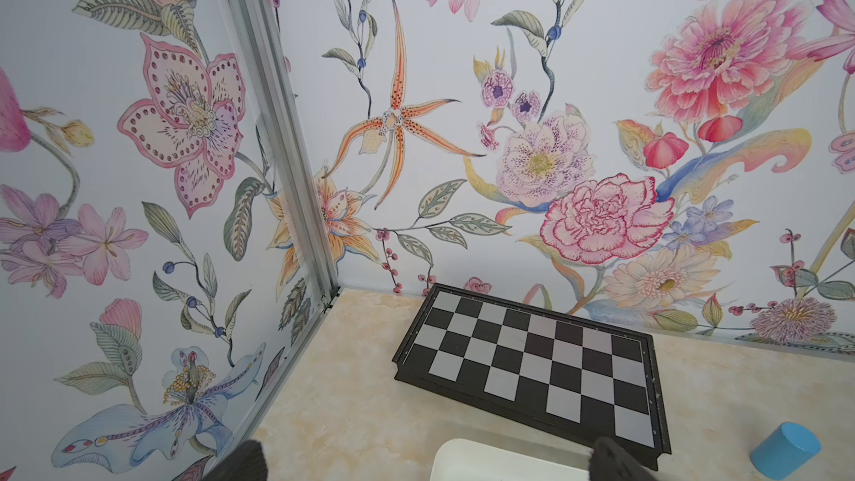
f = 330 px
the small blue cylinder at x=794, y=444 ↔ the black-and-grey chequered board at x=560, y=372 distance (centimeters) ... 21
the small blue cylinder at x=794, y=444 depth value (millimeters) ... 319
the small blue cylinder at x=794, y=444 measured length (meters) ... 0.06
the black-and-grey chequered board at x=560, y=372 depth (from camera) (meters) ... 0.41
